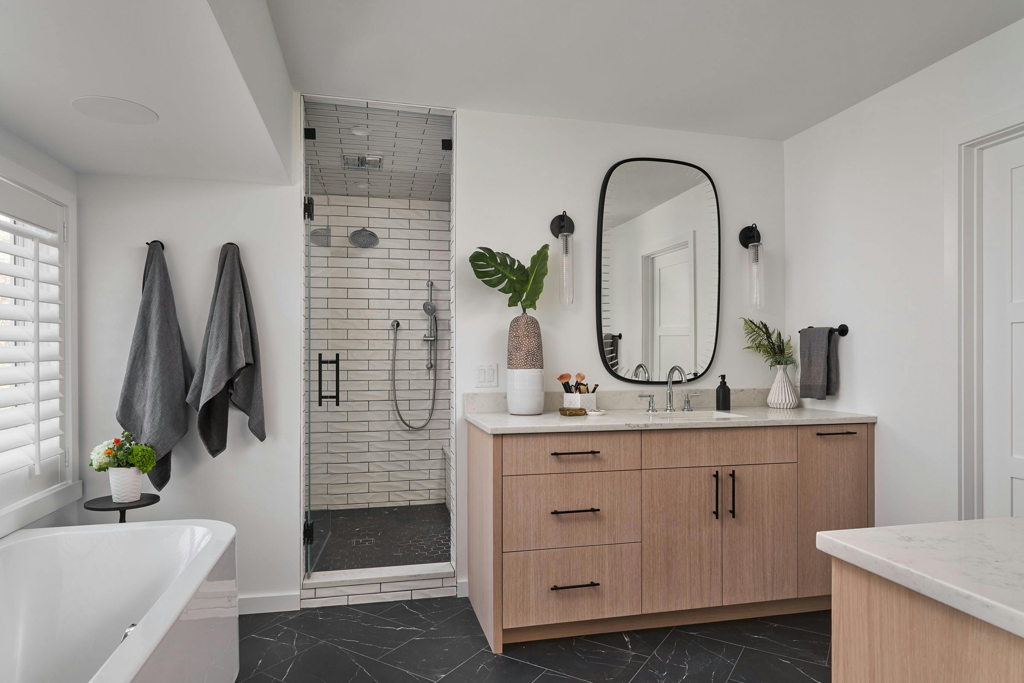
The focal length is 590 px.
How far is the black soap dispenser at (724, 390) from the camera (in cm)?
313.9
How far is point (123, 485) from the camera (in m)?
2.291
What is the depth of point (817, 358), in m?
3.027
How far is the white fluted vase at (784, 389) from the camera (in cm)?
315.6
